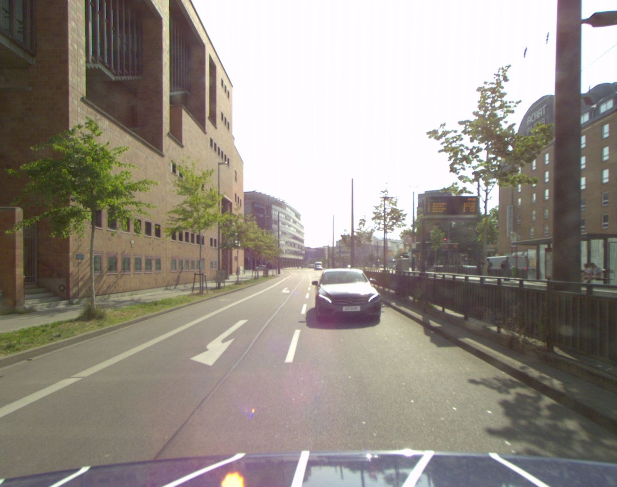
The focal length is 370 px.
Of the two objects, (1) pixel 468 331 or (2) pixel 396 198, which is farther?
(2) pixel 396 198

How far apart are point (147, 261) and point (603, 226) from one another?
52142 mm

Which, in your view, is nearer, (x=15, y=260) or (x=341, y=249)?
(x=15, y=260)

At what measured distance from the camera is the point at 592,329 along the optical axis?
4.12 m

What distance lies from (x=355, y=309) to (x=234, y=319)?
155 inches

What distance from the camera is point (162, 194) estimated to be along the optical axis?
22.5 metres

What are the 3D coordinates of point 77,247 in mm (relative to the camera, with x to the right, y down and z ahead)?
(-9159, 199, 14417)

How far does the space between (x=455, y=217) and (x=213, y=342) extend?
26.9ft

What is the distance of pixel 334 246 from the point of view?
6037 cm

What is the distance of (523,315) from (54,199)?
35.5 feet

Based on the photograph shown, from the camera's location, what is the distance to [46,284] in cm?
1385

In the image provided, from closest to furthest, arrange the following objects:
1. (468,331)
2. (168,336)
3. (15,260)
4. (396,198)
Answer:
(468,331)
(168,336)
(15,260)
(396,198)

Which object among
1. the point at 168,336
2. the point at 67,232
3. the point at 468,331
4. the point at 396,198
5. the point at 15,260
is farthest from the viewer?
the point at 396,198

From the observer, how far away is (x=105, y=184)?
9526 mm

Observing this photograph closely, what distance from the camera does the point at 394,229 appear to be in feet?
64.6

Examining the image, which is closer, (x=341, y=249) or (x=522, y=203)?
(x=341, y=249)

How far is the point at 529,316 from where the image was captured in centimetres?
541

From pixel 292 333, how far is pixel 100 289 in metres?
11.1

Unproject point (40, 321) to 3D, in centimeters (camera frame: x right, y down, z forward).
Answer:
(-798, 233, 1064)

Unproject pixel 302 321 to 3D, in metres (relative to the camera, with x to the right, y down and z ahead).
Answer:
(-0.21, 2.35, 10.73)

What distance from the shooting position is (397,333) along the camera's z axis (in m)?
8.57

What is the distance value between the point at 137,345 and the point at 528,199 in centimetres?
6864

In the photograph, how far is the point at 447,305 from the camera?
8.86m
